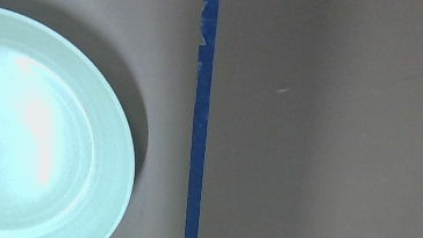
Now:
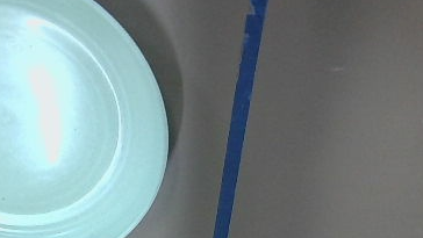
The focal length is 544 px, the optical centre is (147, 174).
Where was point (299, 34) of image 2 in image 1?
[246, 61]
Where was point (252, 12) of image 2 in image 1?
[203, 43]
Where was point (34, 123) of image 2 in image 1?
[16, 146]
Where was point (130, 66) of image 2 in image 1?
[98, 93]
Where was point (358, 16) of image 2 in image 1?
[296, 44]
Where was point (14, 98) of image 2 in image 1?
out of view
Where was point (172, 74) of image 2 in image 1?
[137, 99]
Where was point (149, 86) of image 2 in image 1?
[115, 110]
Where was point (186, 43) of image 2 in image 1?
[148, 71]
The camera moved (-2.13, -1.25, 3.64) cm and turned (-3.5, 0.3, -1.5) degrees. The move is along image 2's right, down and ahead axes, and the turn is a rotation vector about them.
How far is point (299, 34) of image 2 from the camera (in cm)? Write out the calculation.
Match in image 1: (246, 61)
Lens distortion: small
Without the rotation = (246, 61) rotated by (3.5, -0.3, 1.5) degrees = (248, 29)
Parallax in x = 248 - 299 = -51 px
Pixels from centre = 248 - 147 = 101 px
Depth = (focal length · move right - pixels from centre · move ahead) / parallax = (544 · (-2.13) - 101 · 3.64) / (-51) = (-1158.72 - 367.64) / (-51) = -1526.36 / (-51) = 29.9 cm
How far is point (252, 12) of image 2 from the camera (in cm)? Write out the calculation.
Match in image 1: (203, 43)
Lens distortion: small
Without the rotation = (203, 43) rotated by (3.5, -0.3, 1.5) degrees = (205, 9)
Parallax in x = 205 - 252 = -47 px
Pixels from centre = 205 - 147 = 58 px
Depth = (focal length · move right - pixels from centre · move ahead) / parallax = (544 · (-2.13) - 58 · 3.64) / (-47) = (-1158.72 - 211.12) / (-47) = -1369.84 / (-47) = 29.1 cm
